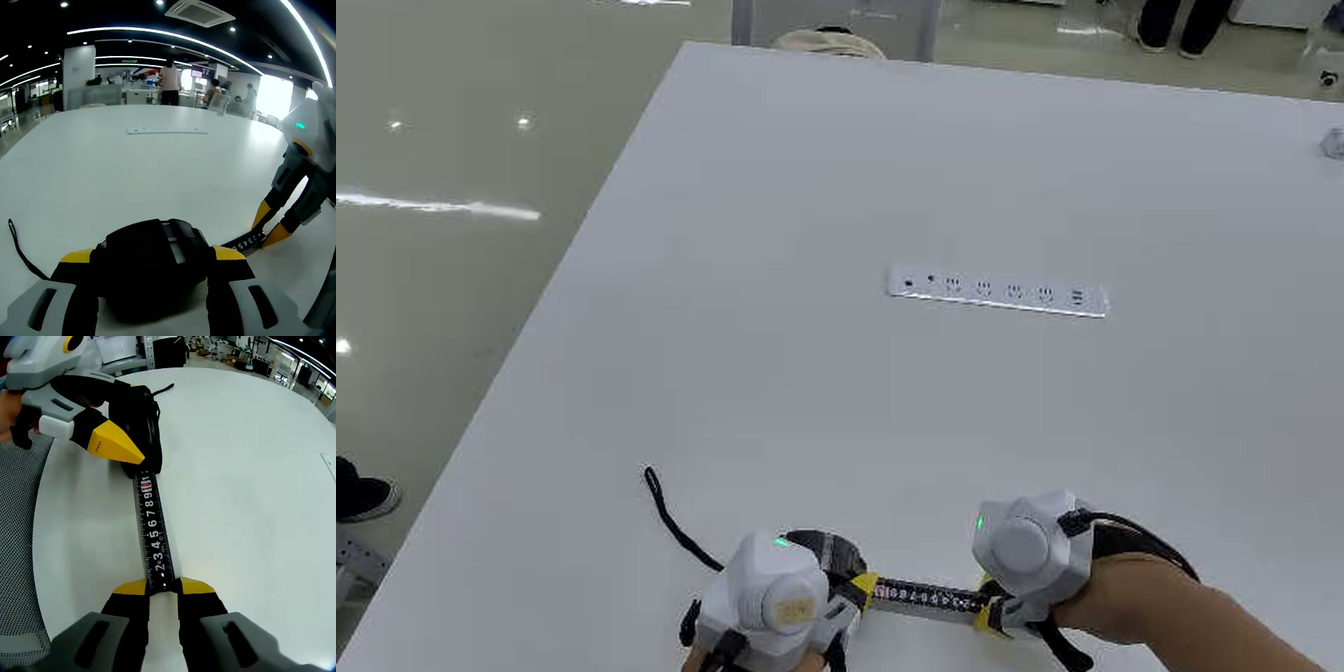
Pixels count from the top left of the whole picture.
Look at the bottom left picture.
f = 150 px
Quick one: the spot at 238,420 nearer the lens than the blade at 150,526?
No
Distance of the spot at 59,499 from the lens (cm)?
16.0 cm
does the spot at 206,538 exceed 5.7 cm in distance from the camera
Yes
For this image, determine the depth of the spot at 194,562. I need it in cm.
12.9 cm
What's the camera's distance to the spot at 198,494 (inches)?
6.1 in
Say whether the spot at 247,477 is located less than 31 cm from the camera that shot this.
Yes
